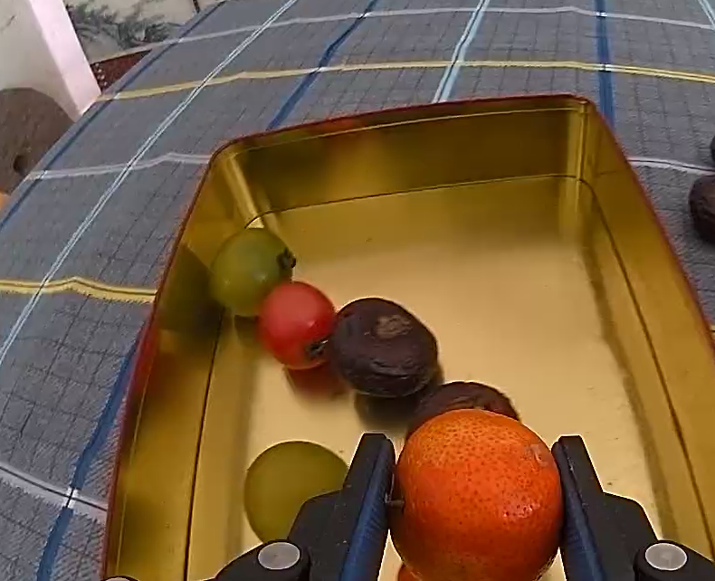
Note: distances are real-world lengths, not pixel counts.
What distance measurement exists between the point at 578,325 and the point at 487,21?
0.308m

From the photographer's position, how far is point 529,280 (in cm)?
22.3

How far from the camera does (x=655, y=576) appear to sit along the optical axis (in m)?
0.061

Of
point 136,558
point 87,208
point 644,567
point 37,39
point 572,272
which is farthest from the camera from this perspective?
point 37,39

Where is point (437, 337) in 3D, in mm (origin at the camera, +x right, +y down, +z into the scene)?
(31, 18, 215)

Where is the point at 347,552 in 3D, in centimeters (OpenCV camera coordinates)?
(-0.3, 3.9, 7.8)

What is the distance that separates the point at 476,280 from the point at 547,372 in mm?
53

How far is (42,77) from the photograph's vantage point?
1.460 m

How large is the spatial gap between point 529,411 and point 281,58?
13.94 inches

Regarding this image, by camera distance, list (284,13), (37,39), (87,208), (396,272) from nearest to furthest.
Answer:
(396,272)
(87,208)
(284,13)
(37,39)

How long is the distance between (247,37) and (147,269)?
29.6 centimetres

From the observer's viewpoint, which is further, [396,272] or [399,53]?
[399,53]

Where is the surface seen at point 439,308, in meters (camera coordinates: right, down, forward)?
(0.033, 0.007, 0.224)

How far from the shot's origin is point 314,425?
201 mm

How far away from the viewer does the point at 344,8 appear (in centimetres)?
47.8

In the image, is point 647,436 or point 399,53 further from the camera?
point 399,53

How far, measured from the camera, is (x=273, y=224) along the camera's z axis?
27.7cm

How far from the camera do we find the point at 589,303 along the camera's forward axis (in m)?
0.208

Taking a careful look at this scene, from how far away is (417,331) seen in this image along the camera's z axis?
19.3 cm

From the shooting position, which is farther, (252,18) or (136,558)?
(252,18)

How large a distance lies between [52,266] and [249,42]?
0.906 feet

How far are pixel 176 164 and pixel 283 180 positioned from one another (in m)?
0.120

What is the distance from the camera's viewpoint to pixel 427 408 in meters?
0.171
